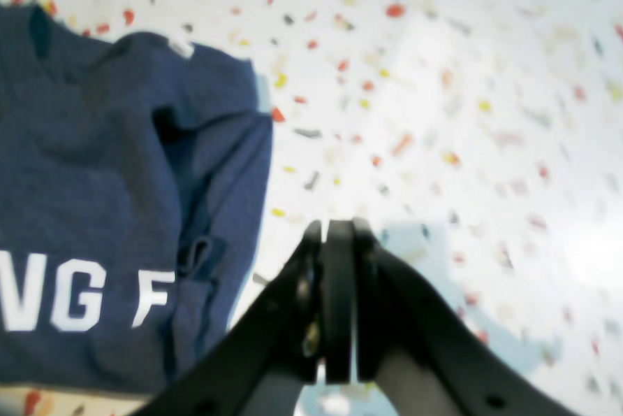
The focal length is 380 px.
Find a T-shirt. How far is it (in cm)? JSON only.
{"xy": [76, 263], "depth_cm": 23.4}
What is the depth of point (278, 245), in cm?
24.2
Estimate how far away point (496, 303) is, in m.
0.24
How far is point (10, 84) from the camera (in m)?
0.26
